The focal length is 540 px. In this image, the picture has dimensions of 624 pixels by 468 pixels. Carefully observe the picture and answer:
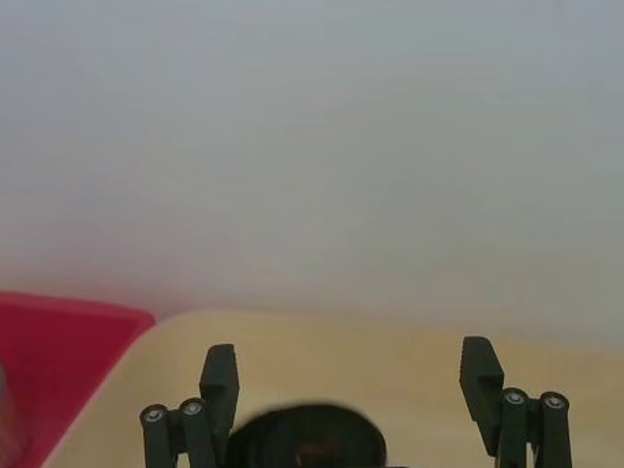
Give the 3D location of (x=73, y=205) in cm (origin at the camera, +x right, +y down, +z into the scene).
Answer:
(-19.2, -2.3, 43.4)

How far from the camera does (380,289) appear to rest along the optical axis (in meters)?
0.39

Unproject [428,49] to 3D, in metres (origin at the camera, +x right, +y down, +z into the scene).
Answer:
(0.063, -0.100, 0.288)

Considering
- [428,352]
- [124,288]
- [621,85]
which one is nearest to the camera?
[621,85]

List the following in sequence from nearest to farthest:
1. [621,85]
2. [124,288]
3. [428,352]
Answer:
[621,85] < [428,352] < [124,288]

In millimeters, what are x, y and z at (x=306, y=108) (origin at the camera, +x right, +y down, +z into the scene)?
(-3, -77, 330)

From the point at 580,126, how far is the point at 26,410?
406 millimetres

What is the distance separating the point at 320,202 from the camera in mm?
364

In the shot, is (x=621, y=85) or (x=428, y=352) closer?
(x=621, y=85)

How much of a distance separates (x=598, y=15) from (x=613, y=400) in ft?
0.69

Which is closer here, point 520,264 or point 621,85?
point 621,85

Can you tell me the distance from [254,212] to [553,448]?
280 mm

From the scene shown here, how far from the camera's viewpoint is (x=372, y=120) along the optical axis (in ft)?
1.05

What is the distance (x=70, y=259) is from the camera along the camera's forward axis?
0.47m

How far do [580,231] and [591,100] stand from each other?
8.2cm

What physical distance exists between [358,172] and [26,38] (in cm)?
23.8

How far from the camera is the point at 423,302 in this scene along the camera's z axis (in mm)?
383

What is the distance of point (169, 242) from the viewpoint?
0.43 m

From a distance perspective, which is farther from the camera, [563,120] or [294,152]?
[294,152]

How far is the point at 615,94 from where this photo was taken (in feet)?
0.89

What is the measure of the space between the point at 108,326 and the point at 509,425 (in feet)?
1.02

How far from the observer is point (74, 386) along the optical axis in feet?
1.31

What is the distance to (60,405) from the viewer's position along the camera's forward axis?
387mm
